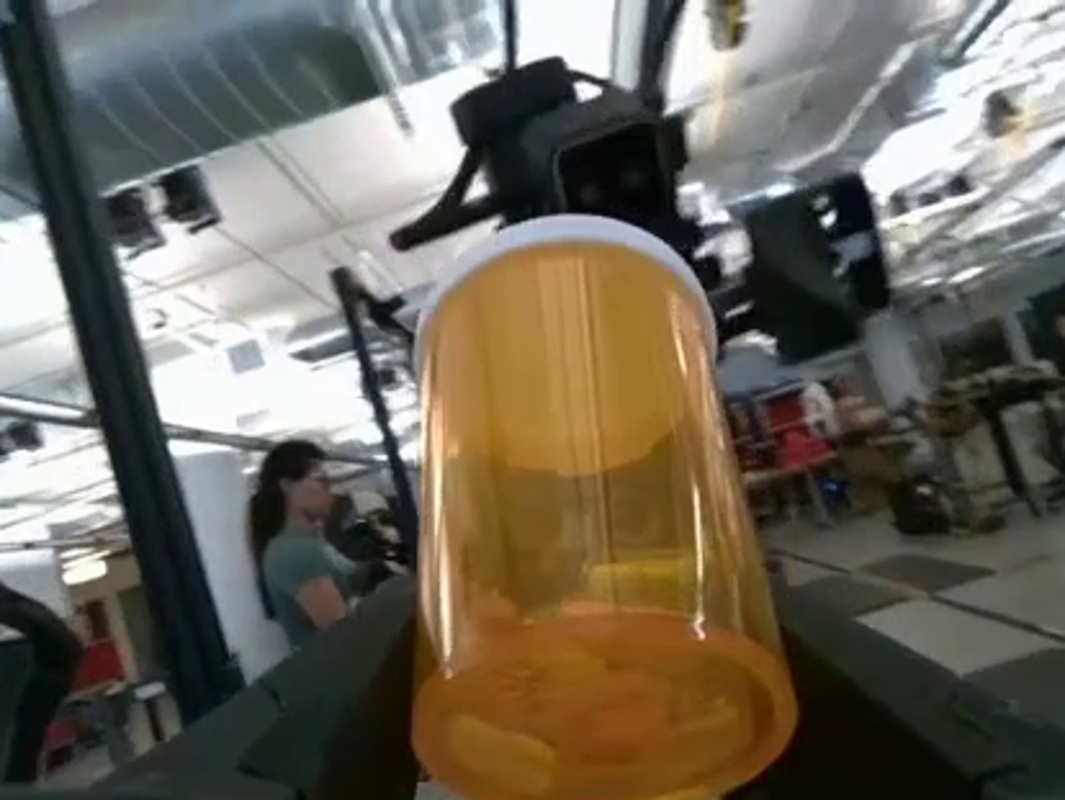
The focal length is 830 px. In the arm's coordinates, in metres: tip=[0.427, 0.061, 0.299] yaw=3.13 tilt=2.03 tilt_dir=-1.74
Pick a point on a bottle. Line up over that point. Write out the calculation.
Bottle: at (592, 515)
Going straight down, the gripper lands at: (599, 597)
Offset right in the image ≈ 0.001 m
Offset up in the image ≈ -0.021 m (measured in the arm's xy plane; from this camera angle, the point appears above the landing spot)
Image right, in the arm's axes = (cos(yaw), sin(yaw)) = (cos(3.13), sin(3.13)) = (-1.000, 0.012)
Image up, in the arm's axes = (-sin(yaw), cos(yaw)) = (-0.012, -1.000)
Move = offset right * image right + offset up * image up = 0.001 * (-1.000, 0.012) + (-0.021) * (-0.012, -1.000) = (-0.001, 0.021) m
Goal = tip + move = (0.427, 0.061) + (-0.001, 0.021) = (0.426, 0.082) m
Length of the move = sqrt((-0.001)^2 + 0.021^2) = 0.021 m
Lined up to begin with (within 0.02 m)? 0.021 >= 0.02, so no
